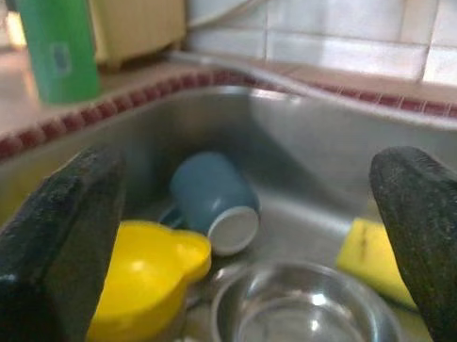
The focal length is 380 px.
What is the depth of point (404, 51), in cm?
40.6
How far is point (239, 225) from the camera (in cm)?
37.7
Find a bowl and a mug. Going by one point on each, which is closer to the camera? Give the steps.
Bowl: at (306, 325), depth: about 32.6 cm
Mug: at (212, 198), depth: about 38.2 cm
Comparison: 32.6 < 38.2
Closer to the camera: bowl
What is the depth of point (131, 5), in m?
0.44
